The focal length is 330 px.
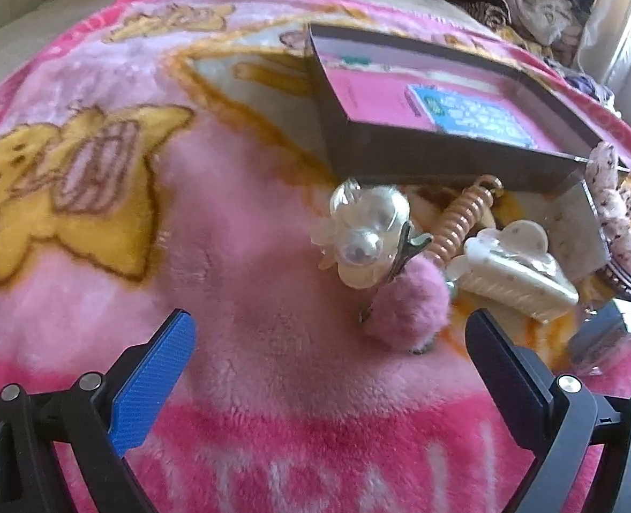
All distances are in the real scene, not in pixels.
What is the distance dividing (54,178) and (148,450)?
171mm

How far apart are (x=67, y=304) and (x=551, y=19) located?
1986 millimetres

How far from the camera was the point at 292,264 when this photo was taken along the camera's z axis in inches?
6.04

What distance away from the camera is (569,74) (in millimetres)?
1040

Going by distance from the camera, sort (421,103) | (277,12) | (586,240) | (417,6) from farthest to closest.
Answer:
(417,6) > (277,12) > (421,103) > (586,240)

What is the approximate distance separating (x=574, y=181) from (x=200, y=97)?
317 millimetres

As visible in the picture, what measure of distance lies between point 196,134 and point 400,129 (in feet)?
0.426

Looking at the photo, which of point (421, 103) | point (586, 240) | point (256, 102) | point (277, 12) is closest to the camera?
point (586, 240)

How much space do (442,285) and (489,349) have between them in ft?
0.134

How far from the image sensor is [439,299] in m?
0.124

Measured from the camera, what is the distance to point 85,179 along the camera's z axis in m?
0.164

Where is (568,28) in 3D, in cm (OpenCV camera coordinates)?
(134.9, -116.7, 103.4)

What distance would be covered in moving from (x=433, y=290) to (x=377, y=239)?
3.1cm

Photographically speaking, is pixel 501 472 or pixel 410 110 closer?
pixel 501 472

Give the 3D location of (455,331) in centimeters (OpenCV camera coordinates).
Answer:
(6.5, 3.7, 14.4)

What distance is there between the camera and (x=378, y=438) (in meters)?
0.115

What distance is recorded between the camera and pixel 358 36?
30.5cm

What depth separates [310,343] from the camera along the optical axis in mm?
135

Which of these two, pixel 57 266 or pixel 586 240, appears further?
pixel 586 240

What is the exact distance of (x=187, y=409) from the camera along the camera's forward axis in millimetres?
113

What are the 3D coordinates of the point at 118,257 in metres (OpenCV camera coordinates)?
(-0.098, 0.002, 0.144)

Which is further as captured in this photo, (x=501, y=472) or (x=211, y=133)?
(x=211, y=133)

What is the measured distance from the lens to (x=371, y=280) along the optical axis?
138mm
